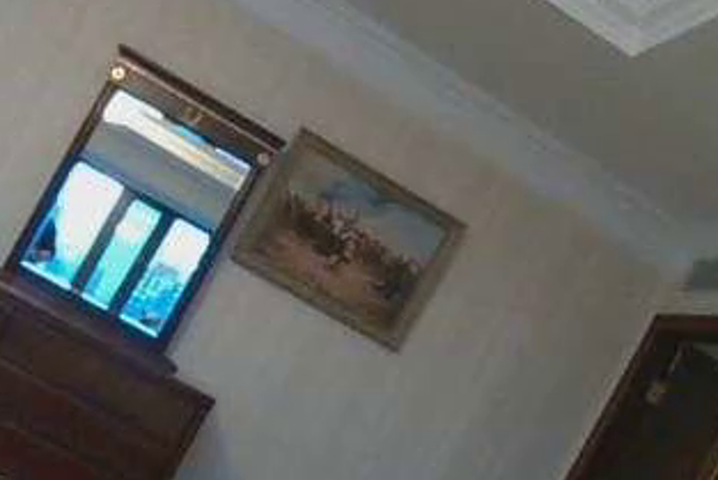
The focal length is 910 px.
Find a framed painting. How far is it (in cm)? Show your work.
Location: (338, 230)
Edge pixels: (264, 191), (433, 288)
Apparent size = sqrt((433 - 264)^2 + (288 - 191)^2) = 195 px
Real size: about 80.3 cm
Distance from the camera = focal length * real size / apparent size = 910 * 80.3 / 195 = 374.7 cm
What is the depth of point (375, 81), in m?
3.653
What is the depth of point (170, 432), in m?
3.151
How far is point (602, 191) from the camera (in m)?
3.837
